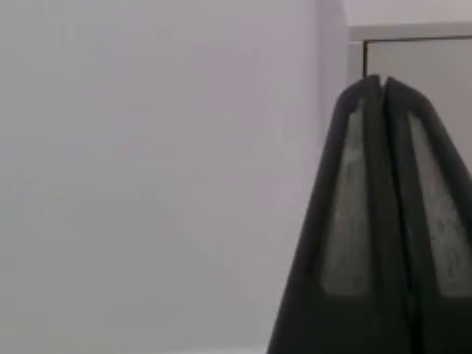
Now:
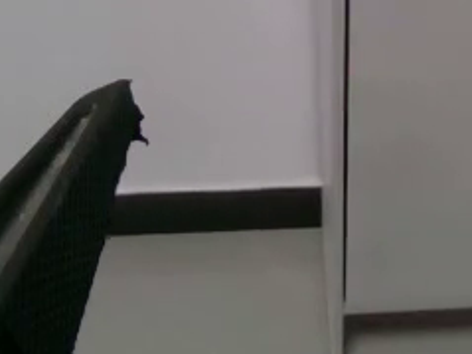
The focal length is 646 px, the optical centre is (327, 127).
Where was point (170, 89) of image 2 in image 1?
[192, 282]
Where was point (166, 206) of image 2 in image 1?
out of view
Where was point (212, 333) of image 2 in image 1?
out of view
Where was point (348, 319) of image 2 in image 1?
out of view
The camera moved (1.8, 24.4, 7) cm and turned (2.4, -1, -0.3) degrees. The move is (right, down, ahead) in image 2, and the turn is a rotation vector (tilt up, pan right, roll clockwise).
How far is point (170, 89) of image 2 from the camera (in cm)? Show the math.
Match in image 1: (192, 282)
Lens distortion: small
Without the rotation = (192, 282) rotated by (-2.4, 1, 0.3) degrees = (201, 310)
Parallax in y = 310 - 89 = 221 px
Pixels from centre = 310 - 127 = 183 px
Depth = (focal length * move down - pixels from centre * move ahead) / parallax = (646 * 24.4 - 183 * 7) / 221 = (15762.4 - 1281) / 221 = 14481.4 / 221 = 65.5 cm
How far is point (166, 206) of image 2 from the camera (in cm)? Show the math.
Match in image 1: out of view, so can't triangulate
Estimated depth ~ 72.3 cm
